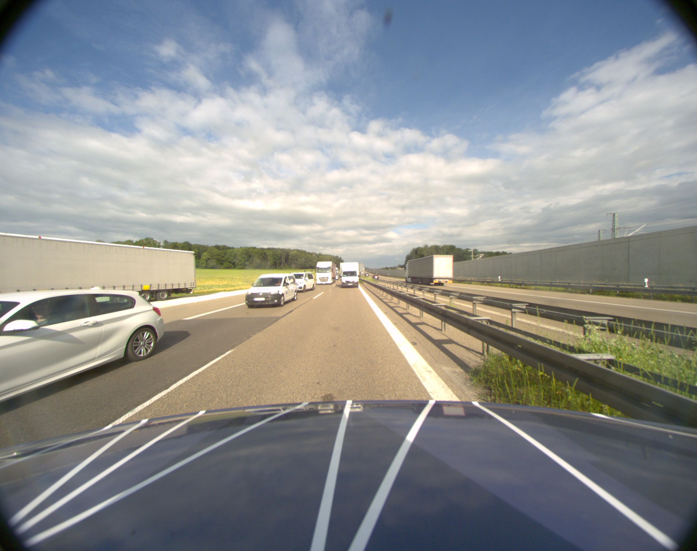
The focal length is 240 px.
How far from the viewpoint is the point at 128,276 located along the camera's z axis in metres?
16.6

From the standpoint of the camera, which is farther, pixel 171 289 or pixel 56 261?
pixel 171 289

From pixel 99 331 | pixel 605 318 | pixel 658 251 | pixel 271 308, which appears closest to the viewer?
pixel 99 331

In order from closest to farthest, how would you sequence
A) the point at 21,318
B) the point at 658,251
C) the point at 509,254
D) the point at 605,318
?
the point at 21,318 < the point at 605,318 < the point at 658,251 < the point at 509,254

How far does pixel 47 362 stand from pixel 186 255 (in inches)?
801

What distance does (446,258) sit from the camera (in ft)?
96.2

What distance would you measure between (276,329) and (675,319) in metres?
13.8

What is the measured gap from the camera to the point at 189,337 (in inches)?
280

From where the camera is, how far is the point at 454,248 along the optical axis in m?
29.2

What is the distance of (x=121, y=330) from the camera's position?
4.37 metres

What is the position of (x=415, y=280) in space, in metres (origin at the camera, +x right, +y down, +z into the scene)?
(11.02, 0.32, 40.93)

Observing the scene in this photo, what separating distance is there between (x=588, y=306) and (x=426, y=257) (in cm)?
2289

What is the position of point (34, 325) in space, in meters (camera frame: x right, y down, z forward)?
(-4.43, 0.66, 3.43)

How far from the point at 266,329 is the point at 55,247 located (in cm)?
1480

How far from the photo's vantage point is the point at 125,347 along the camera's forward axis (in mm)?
4400

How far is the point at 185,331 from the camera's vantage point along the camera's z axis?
312 inches

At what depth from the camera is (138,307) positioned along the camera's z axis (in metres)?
4.95

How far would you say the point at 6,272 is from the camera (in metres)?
11.7

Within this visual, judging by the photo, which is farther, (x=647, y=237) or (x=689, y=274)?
(x=647, y=237)

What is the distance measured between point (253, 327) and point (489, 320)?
810 centimetres

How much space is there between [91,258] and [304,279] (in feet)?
46.8

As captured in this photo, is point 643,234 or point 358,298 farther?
point 643,234

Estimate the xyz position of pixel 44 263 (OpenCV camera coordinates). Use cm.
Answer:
(-1601, -75, 1285)
